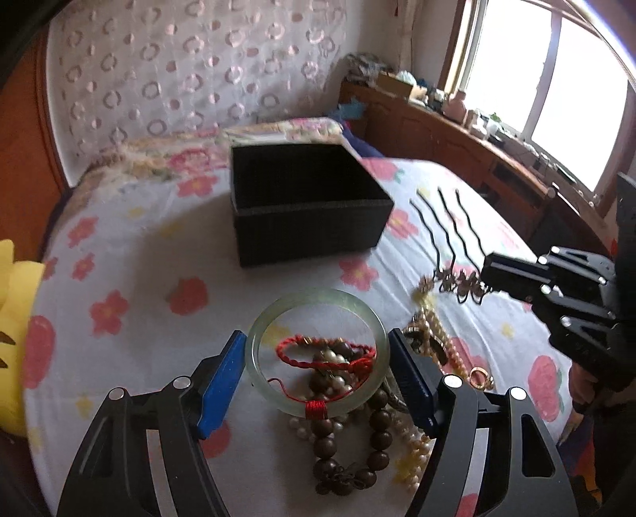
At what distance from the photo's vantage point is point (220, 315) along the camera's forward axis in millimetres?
167

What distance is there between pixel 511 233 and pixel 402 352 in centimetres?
38.5

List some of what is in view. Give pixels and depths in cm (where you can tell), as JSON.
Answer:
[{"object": "pale green jade bangle", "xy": [318, 306]}, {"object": "red cord bracelet", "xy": [326, 354]}, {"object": "wooden sideboard", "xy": [457, 139], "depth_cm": 109.5}, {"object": "comb", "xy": [458, 284], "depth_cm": 16.8}]

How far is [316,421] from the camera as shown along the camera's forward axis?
0.119m

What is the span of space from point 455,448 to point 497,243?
345mm

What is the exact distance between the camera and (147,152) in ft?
2.731

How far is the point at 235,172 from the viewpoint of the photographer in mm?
235

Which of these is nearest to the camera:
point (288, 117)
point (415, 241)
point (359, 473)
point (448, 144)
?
point (359, 473)

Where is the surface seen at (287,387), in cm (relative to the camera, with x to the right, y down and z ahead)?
(-1.9, 7.4, 14.2)

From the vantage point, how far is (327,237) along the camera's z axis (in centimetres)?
19.4

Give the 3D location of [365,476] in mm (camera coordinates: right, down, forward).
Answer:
(27, 117, 101)

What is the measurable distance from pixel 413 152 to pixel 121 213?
5.424 feet

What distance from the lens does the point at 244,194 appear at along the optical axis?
25.3 centimetres

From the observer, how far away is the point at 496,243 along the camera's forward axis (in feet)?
0.937

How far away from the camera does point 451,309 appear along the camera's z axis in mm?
200

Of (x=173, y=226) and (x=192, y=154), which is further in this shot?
(x=192, y=154)

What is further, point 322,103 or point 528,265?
point 322,103

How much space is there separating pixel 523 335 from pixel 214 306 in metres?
0.305
